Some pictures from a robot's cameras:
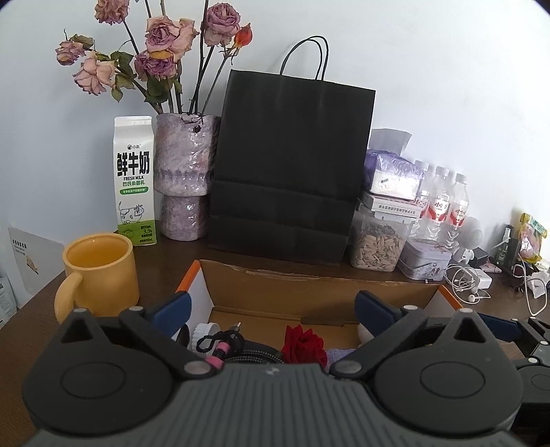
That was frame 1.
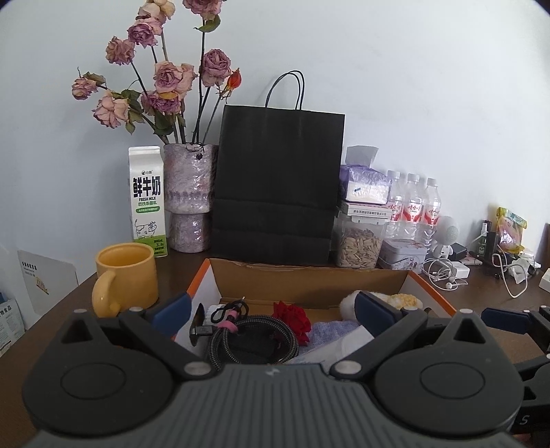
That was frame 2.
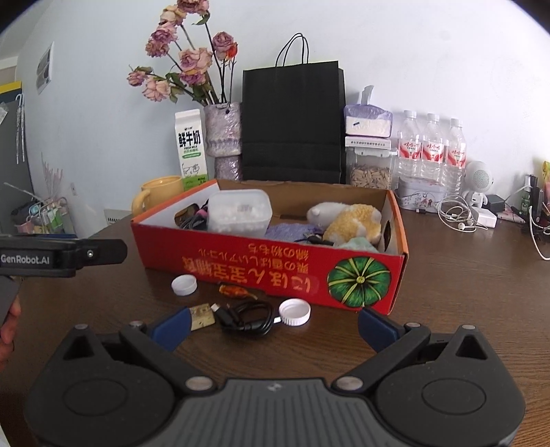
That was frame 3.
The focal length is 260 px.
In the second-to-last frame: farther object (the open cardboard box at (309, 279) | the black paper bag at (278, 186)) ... The black paper bag
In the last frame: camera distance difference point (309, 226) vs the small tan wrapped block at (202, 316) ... 15 centimetres
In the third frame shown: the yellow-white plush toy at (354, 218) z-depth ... 31 centimetres
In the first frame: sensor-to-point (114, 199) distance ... 56 centimetres
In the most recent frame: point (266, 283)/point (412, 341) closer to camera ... Point (412, 341)
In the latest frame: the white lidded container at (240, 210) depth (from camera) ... 25 centimetres
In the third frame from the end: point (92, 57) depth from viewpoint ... 25 centimetres
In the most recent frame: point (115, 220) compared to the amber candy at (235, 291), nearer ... The amber candy at (235, 291)
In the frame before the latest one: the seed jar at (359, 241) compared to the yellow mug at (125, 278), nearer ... The yellow mug
